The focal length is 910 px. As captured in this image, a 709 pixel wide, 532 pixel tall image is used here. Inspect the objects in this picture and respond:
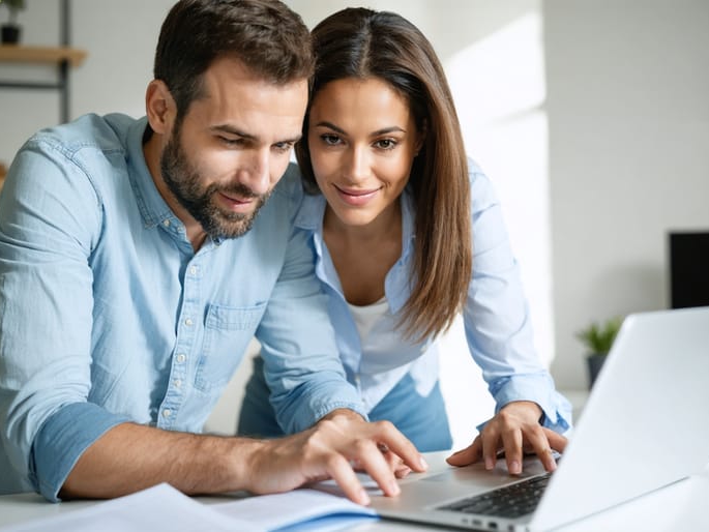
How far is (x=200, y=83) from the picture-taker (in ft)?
4.18

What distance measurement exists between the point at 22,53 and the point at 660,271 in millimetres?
2754

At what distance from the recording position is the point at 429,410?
6.66 feet

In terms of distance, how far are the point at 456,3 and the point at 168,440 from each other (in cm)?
310

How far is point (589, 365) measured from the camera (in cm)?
353

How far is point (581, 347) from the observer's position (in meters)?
3.90

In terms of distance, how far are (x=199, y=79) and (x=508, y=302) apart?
67cm

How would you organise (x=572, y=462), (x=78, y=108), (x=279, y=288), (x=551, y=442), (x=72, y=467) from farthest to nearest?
(x=78, y=108) → (x=279, y=288) → (x=551, y=442) → (x=72, y=467) → (x=572, y=462)

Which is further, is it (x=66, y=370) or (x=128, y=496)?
(x=66, y=370)

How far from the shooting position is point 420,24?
380 centimetres

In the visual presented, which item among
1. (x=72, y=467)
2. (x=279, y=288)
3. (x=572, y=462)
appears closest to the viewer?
(x=572, y=462)

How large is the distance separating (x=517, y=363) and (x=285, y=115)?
1.99ft

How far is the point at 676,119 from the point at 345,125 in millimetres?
2931

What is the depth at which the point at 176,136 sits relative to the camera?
4.33 ft

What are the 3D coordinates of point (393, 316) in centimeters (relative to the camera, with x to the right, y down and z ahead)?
(7, 9, 169)

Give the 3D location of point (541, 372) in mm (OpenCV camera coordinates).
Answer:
(323, 183, 1579)

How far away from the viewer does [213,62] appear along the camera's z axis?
126cm

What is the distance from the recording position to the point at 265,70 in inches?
49.2

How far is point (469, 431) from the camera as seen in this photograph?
366cm

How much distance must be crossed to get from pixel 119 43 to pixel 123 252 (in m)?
2.51

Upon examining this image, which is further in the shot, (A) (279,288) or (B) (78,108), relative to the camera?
(B) (78,108)

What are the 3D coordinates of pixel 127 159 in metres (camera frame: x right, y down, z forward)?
(-0.34, -0.16, 1.38)

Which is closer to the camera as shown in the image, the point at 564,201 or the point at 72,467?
the point at 72,467
